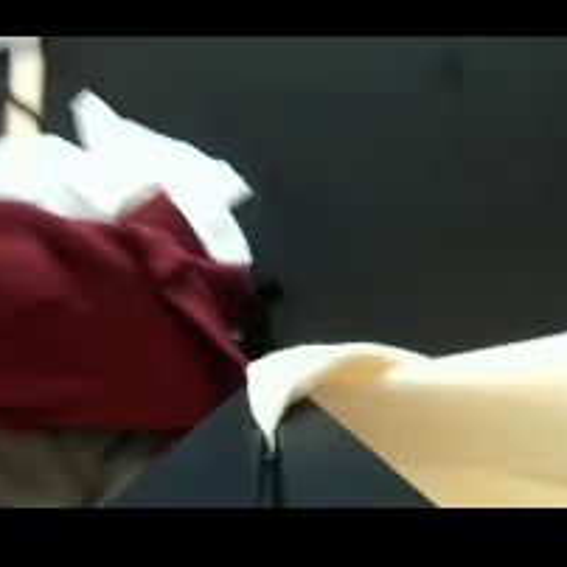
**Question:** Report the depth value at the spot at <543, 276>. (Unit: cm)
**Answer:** 44.0 centimeters

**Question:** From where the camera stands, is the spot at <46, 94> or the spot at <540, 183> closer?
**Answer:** The spot at <540, 183>

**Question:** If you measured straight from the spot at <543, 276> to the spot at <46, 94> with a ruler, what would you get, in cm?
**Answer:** 48.2 centimeters

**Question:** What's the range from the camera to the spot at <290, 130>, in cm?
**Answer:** 54.0 centimeters

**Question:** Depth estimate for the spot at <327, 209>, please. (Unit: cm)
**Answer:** 51.0 centimeters

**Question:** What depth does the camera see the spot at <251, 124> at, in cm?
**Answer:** 55.5 centimeters

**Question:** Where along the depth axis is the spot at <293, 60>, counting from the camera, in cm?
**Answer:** 55.7 centimeters

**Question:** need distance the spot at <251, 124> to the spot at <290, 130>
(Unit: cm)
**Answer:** 3.6 centimeters

